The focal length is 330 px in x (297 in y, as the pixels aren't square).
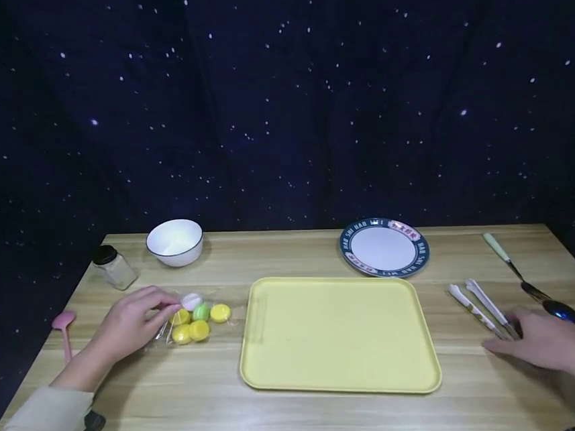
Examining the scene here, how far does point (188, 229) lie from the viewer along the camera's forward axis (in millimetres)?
670

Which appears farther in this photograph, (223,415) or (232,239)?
(232,239)

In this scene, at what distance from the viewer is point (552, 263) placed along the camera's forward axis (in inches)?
25.43

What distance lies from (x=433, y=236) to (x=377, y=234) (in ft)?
0.411

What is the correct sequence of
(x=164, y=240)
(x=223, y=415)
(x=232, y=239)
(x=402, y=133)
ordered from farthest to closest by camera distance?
(x=232, y=239) > (x=164, y=240) > (x=402, y=133) > (x=223, y=415)

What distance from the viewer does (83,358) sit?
43.0 cm

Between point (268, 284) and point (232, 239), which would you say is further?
point (232, 239)

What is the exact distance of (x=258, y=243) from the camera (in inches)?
28.94

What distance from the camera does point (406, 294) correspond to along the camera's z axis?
23.29 inches

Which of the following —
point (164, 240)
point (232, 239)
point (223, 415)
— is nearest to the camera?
point (223, 415)

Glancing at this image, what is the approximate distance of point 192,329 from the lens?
0.543 m

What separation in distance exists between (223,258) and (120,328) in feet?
0.901

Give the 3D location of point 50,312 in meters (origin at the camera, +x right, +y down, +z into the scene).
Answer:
(-0.433, 0.196, 0.581)

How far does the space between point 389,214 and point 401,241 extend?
0.233ft

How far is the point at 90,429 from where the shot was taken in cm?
40.5

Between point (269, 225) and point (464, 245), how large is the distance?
16.43 inches

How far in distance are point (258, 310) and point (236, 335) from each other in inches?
2.36

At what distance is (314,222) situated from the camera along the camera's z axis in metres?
0.746

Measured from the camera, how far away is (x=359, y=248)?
69.7cm

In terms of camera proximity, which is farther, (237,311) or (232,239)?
(232,239)

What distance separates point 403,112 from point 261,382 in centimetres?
52.6

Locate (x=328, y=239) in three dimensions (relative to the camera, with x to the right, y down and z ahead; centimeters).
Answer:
(8.9, 5.8, 71.8)

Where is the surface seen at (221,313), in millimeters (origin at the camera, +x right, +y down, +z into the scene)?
(-117, 193, 576)
